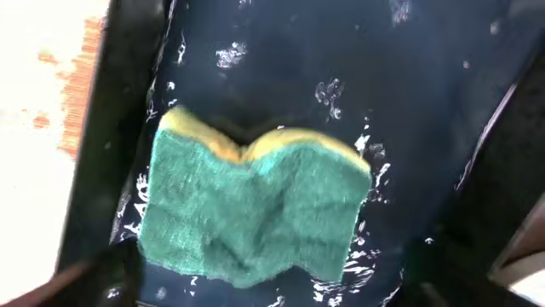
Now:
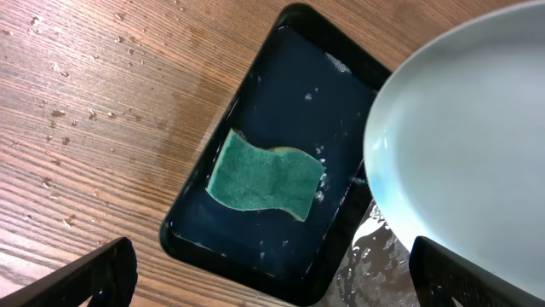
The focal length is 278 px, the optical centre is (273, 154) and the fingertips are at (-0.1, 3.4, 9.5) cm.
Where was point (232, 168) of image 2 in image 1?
[175, 199]
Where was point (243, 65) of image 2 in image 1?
out of view
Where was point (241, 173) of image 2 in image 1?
[195, 207]
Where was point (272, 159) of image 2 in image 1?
[249, 180]
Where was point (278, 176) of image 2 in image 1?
[266, 210]
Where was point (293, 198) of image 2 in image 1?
[306, 243]
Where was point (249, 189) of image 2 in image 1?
[217, 239]
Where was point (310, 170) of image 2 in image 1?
[336, 183]
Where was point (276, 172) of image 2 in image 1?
[260, 203]
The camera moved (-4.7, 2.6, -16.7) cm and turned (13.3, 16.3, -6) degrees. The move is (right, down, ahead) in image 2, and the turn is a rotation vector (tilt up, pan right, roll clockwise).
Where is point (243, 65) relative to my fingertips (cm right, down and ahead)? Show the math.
Match in image 1: out of view, so can't triangulate
Estimated depth ~ 29.2 cm
Right of the camera = (x - centre x) * depth / focal length = (243 - 273) * 29.2 / 278 = -3.2 cm
Down from the camera = (y - centre y) * depth / focal length = (65 - 154) * 29.2 / 278 = -9.3 cm
From the fingertips = (right, down, depth) - fingertips = (-3.2, -9.3, 29.2) - (-0.1, 3.4, 9.5) = (-3.1, -12.7, 19.7) cm
Is that point where the fingertips would close? no
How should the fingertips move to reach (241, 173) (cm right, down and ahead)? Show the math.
Match in image 1: (195, 207)
Lens distortion: small
Without the rotation = (195, 207) rotated by (-13.3, -16.3, 6) degrees = (78, 277)
Disparity in x = 78 - 241 = -163 px
Pixels from centre = 78 - 273 = -195 px
Depth = (focal length * move right - pixels from centre * move ahead) / disparity = (278 * (-4.7) - (-195) * (-16.7)) / (-163) = (-1306.6 - 3256.5) / (-163) = -4563.1 / (-163) = 28.0 cm
Right of the camera = (x - centre x) * depth / focal length = (241 - 273) * 28.0 / 278 = -3.2 cm
Down from the camera = (y - centre y) * depth / focal length = (173 - 154) * 28.0 / 278 = 1.9 cm
From the fingertips = (right, down, depth) - fingertips = (-3.2, 1.9, 28.0) - (-0.1, 3.4, 9.5) = (-3.1, -1.5, 18.5) cm
Is that point where the fingertips would close? no
